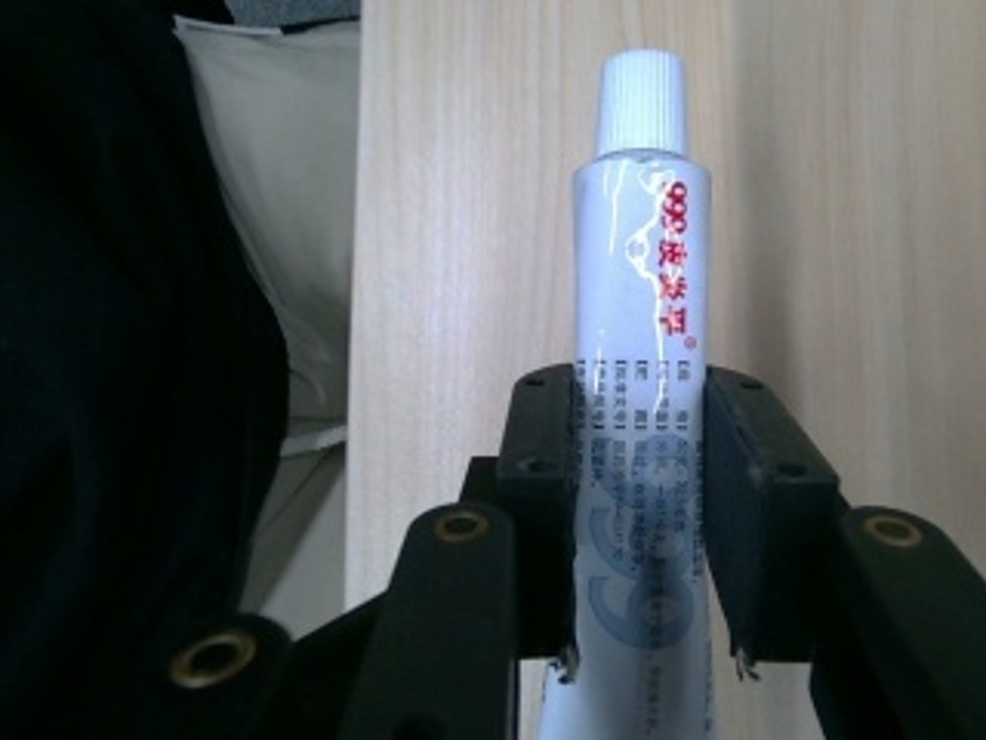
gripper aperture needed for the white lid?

About 0.014 m across.

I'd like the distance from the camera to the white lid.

Approximately 0.110 m.

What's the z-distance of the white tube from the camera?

Somewhere near 0.092 m.

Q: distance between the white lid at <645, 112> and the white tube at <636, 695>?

0.089 m or so.

